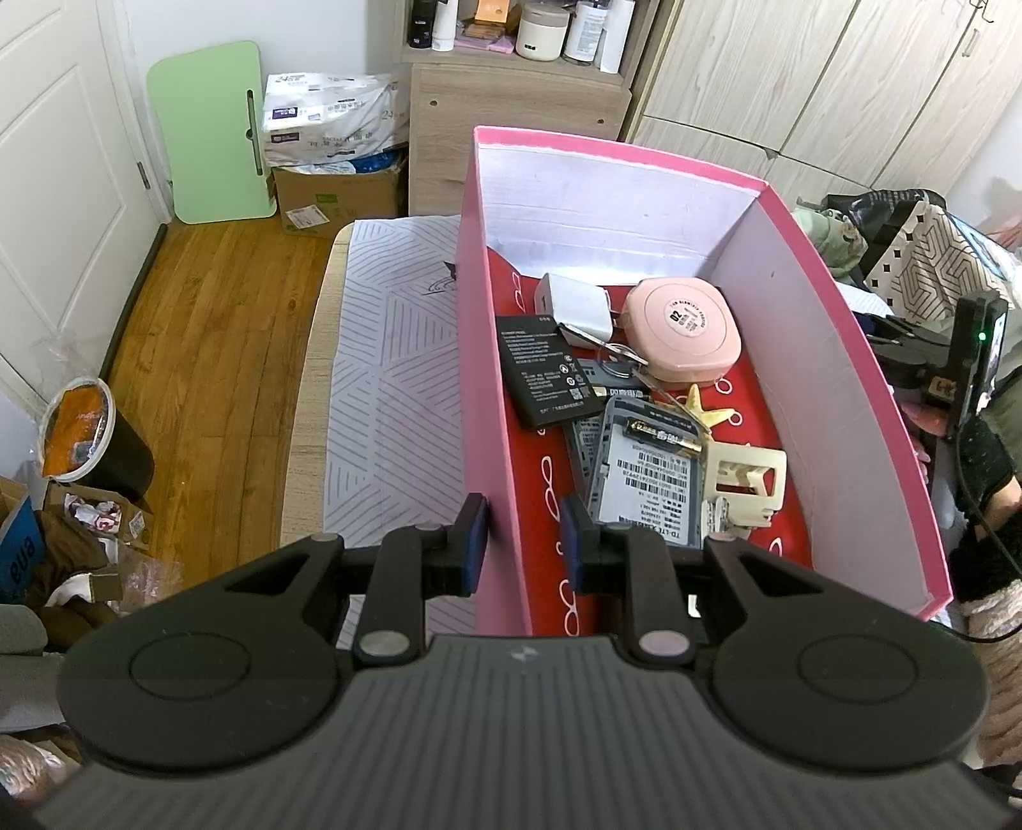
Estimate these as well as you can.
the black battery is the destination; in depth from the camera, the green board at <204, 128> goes closer
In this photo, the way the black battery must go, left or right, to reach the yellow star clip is right.
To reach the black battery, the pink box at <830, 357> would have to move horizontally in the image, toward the left.
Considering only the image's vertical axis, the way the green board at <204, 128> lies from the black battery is up.
